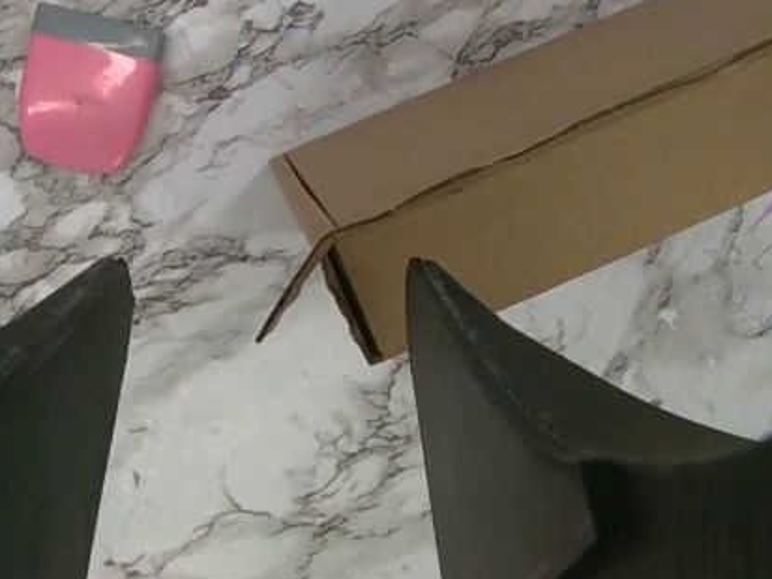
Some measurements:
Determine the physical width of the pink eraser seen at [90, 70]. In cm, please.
4.2
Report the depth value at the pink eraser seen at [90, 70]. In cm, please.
26.6
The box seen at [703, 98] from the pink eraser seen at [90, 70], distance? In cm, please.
18.2
